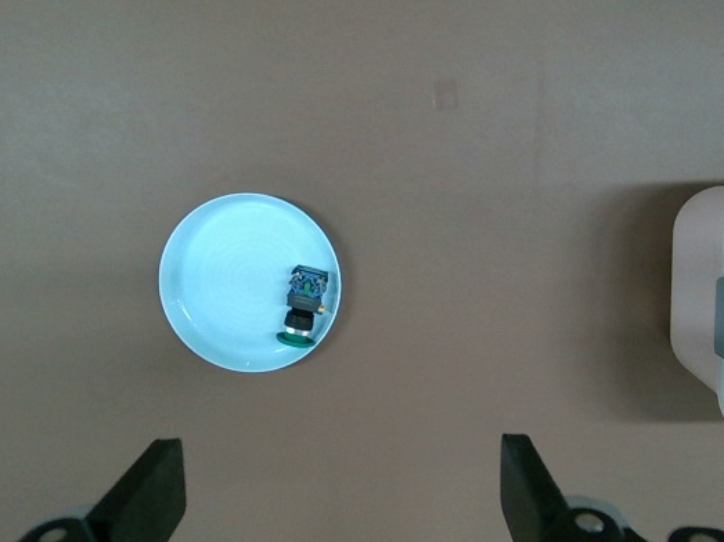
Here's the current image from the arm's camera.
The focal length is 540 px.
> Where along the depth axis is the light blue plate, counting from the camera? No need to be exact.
roughly 554 millimeters
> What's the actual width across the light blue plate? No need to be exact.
roughly 183 millimeters
